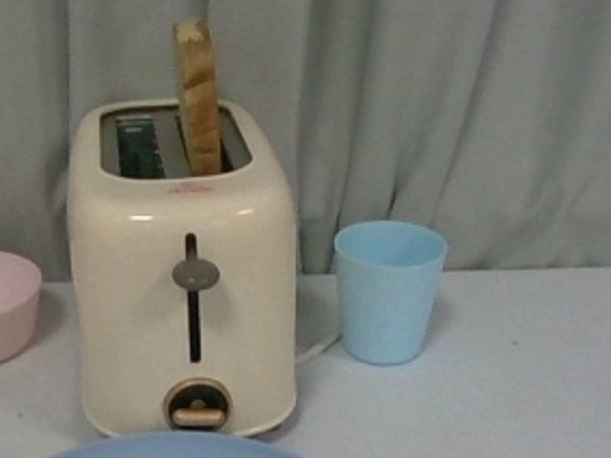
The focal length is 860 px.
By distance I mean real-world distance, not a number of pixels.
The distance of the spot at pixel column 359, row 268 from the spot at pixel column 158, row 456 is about 19.5 cm.
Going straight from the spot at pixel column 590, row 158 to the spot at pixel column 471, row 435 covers 27.2 cm.
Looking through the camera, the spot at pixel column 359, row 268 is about 59.1 cm away.
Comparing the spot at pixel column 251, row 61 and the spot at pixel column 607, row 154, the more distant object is the spot at pixel column 607, row 154.
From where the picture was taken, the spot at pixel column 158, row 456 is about 47.6 cm away.
